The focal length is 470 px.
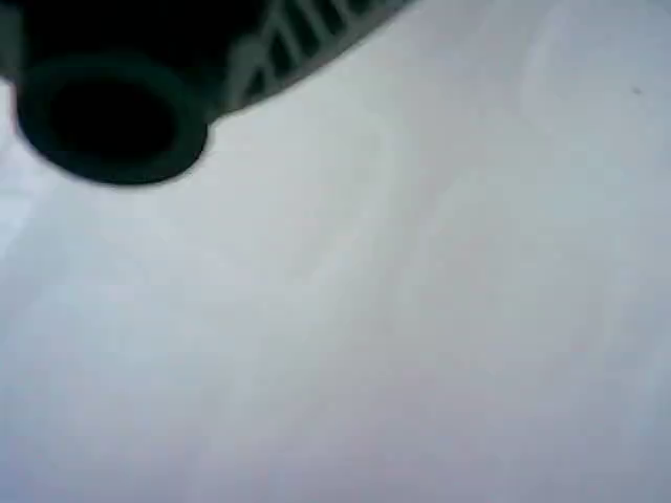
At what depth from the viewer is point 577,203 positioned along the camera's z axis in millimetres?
259

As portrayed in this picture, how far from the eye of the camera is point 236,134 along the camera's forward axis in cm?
25.4

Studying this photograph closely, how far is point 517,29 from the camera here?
24.5cm

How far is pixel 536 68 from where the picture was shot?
0.815 feet

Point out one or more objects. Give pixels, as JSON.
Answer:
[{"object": "black sleeve", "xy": [111, 117]}]

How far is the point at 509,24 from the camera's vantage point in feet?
0.801

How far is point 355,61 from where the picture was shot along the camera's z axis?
24.7cm

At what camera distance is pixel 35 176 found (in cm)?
25.7

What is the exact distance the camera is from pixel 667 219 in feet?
0.845
